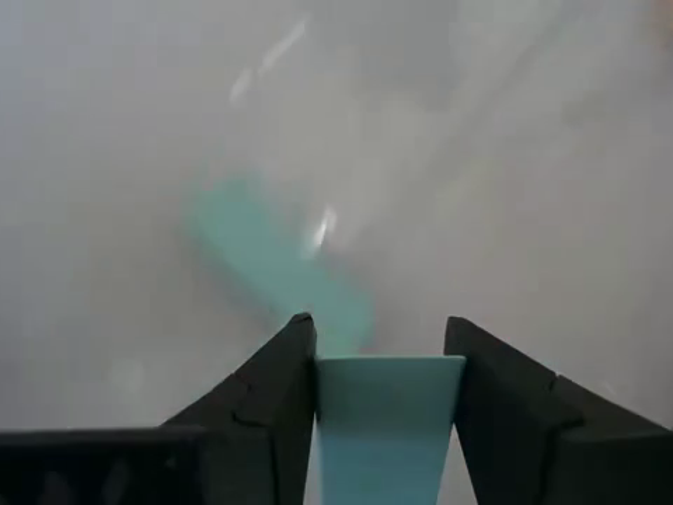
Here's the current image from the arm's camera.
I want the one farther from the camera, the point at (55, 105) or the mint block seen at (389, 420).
The point at (55, 105)
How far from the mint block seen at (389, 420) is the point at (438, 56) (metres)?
0.18 metres
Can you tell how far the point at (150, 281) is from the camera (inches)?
7 inches
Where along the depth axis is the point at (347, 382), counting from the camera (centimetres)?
9 centimetres
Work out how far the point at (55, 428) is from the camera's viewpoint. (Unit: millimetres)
187 millimetres
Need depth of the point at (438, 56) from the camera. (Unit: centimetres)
21 centimetres
